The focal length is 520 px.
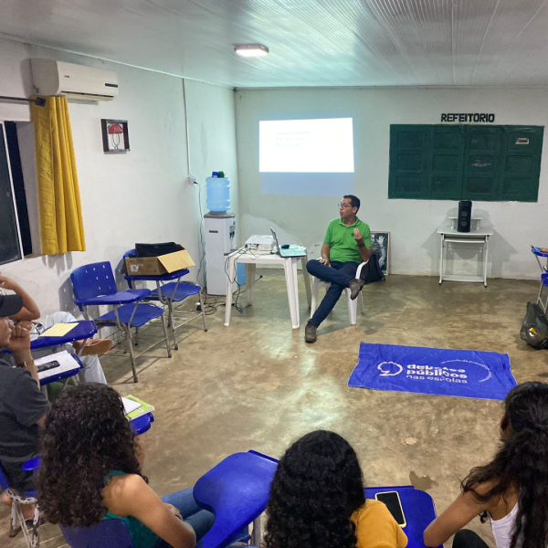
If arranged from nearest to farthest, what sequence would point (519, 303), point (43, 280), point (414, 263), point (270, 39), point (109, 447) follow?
1. point (109, 447)
2. point (270, 39)
3. point (43, 280)
4. point (519, 303)
5. point (414, 263)

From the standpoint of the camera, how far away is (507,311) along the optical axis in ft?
18.0

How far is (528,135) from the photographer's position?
21.1 feet

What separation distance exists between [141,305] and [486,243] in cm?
433

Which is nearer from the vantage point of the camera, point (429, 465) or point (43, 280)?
point (429, 465)

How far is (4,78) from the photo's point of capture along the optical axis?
11.1 feet

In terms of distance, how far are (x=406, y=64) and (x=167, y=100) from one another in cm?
247

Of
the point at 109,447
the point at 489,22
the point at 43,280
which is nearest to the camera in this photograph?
the point at 109,447

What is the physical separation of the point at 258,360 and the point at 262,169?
370 cm

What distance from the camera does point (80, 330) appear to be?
3029 mm

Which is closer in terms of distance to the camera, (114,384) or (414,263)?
(114,384)

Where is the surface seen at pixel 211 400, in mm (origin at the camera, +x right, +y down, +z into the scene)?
(-448, 907, 3713)

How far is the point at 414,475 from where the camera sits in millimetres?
2824

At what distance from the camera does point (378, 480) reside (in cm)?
278

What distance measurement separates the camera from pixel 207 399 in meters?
3.73

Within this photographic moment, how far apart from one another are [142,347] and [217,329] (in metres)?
0.80

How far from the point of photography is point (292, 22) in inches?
107

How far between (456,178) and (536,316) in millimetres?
2788

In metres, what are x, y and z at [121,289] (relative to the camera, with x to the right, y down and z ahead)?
(-1.42, 0.15, 4.82)

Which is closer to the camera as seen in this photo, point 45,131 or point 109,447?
point 109,447

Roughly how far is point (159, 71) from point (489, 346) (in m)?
4.10

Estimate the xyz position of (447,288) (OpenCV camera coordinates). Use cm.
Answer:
(216, 18, 647)

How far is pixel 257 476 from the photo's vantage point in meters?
1.72
